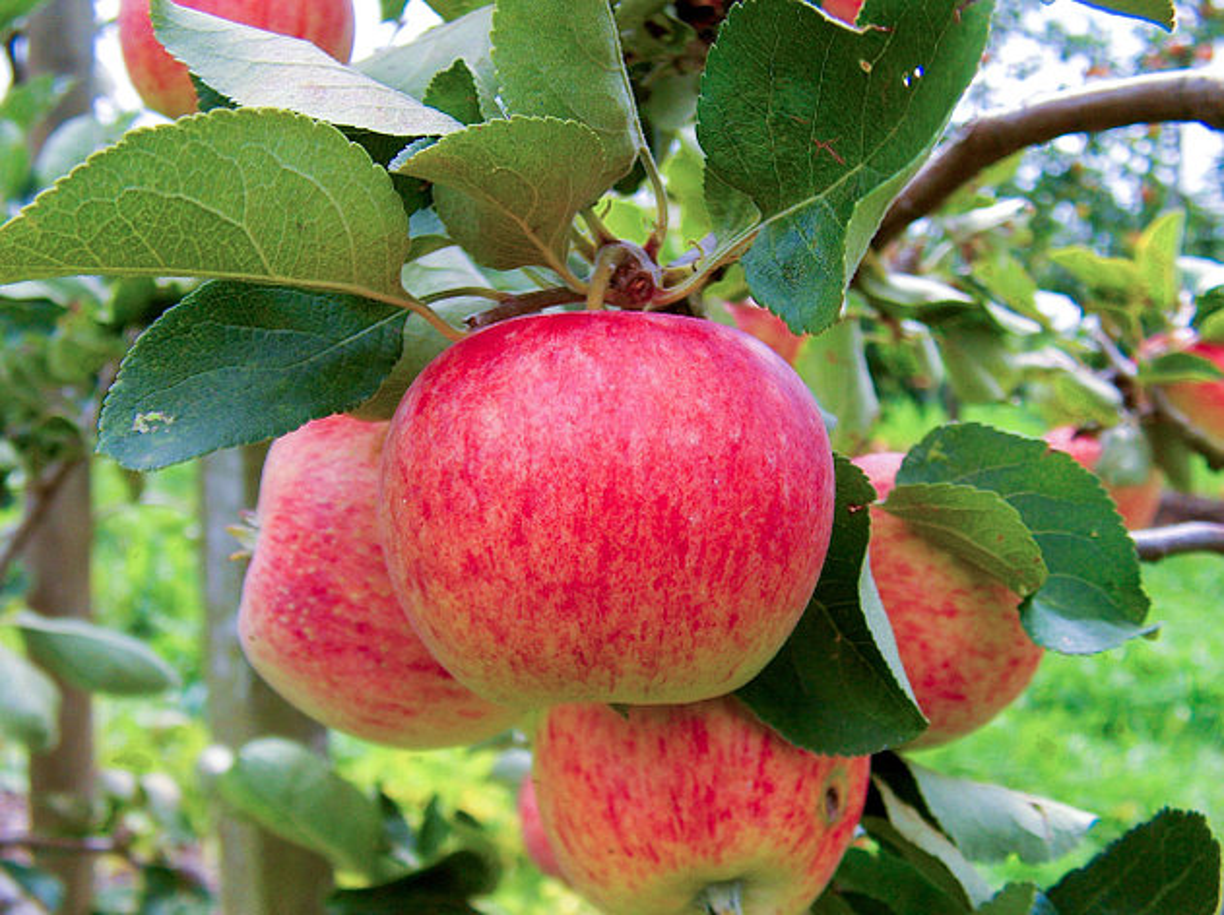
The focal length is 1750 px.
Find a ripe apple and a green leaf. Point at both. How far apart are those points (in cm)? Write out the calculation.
Ripe apple: at (608, 506), depth ≈ 28.3 cm
Green leaf: at (245, 371), depth ≈ 30.1 cm
Gap across the image ≈ 6.6 cm
Depth gap = 30.1 - 28.3 = 1.8 cm
Straight-line distance = √(gap across the image² + depth gap²) = √(6.6² + 1.8²) = 6.8 cm
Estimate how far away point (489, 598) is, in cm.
28.9
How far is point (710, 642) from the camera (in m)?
0.29
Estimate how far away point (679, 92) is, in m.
0.39
